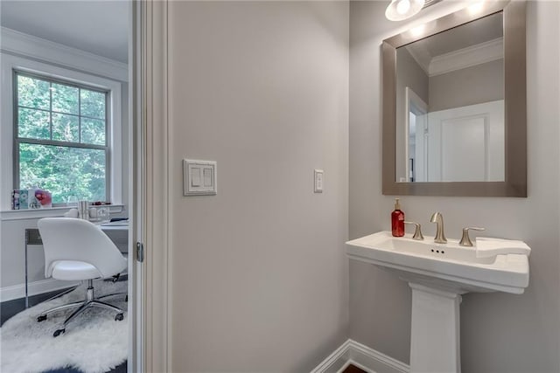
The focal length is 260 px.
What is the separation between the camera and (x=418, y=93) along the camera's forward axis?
1451 millimetres

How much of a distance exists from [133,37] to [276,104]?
0.61 m

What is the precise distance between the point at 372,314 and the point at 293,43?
1.62 metres

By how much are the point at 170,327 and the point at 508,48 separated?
1.78 metres

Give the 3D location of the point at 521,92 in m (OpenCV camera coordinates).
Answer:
(1.05, -0.41, 1.13)

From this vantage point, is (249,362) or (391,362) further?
(391,362)

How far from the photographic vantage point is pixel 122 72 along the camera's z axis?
10.5 feet

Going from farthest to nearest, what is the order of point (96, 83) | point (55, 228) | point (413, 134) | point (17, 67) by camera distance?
point (96, 83) > point (17, 67) > point (55, 228) > point (413, 134)

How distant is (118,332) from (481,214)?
2.46 m

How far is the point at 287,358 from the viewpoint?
1281mm

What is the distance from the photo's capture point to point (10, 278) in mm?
2529

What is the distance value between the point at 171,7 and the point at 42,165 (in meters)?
2.91

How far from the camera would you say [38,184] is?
2.73m

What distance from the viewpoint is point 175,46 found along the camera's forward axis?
2.82ft

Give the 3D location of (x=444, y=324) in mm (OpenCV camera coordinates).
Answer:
(715, 599, 1130)

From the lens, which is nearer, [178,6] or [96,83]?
[178,6]

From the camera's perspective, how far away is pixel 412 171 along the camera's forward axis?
1449 mm

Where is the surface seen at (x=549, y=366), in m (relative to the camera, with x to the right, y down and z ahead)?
(1.12, 0.75, 1.08)

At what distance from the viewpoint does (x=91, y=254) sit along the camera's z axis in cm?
198

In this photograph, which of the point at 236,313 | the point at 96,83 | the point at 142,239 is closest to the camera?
the point at 142,239

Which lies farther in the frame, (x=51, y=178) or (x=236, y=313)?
(x=51, y=178)

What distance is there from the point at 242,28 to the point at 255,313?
47.6 inches

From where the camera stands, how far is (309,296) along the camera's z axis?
4.65 feet
